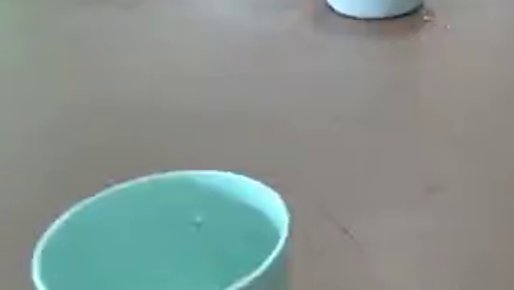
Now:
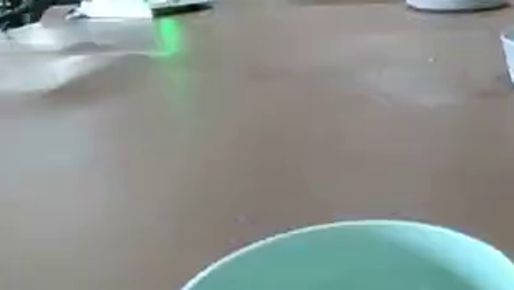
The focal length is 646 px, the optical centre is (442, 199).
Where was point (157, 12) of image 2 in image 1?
out of view
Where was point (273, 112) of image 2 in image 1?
[97, 40]
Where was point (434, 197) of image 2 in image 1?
[254, 119]
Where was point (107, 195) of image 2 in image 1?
out of view
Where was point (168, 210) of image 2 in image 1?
[7, 145]
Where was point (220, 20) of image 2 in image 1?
out of view
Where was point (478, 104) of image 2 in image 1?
[296, 26]
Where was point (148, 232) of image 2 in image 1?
out of view
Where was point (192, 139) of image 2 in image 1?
[16, 71]
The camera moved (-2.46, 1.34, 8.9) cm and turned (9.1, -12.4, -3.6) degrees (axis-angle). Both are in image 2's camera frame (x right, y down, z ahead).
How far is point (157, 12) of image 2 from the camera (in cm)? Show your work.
Match in image 1: out of view, so can't triangulate
Estimated depth ≈ 108.9 cm
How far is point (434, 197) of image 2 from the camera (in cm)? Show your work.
Match in image 1: (254, 119)
Lens distortion: small
Corrected for the turn = (254, 119) rotated by (-9.1, 12.4, 3.6) degrees = (402, 217)
Shift in x = 402 - 434 = -32 px
Pixels from centre = 402 - 442 = -40 px
Depth = (focal length × move right - pixels from centre × move ahead) / shift = (646 × (-2.46) - (-40) × 8.9) / (-32) = (-1589.16 - (-356)) / (-32) = -1233.16 / (-32) = 38.5 cm
